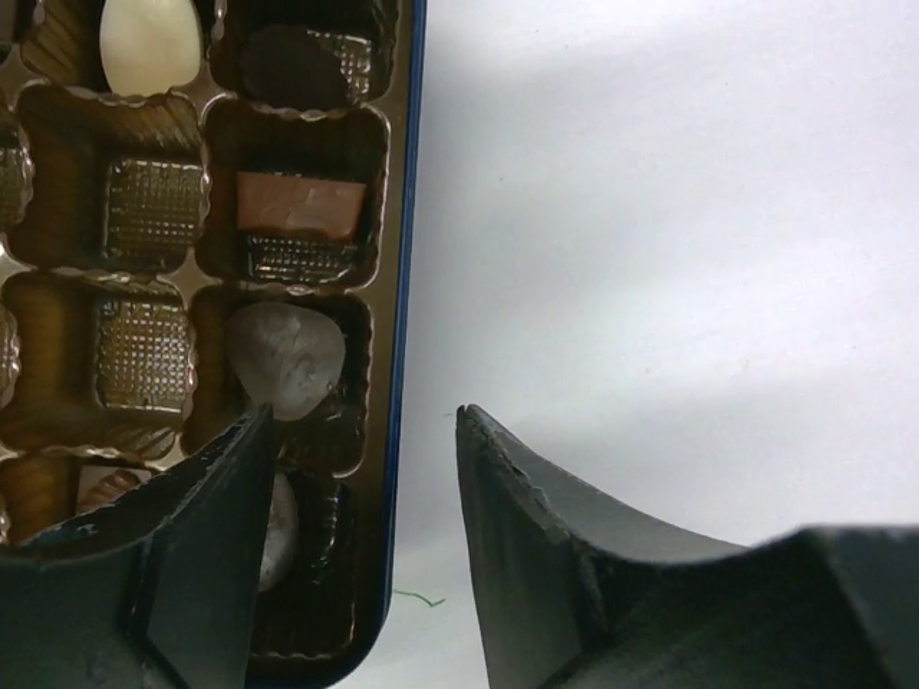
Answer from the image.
Measured from the fingertips, the brown chocolate at column 303, row 207 is 0.059 metres away.
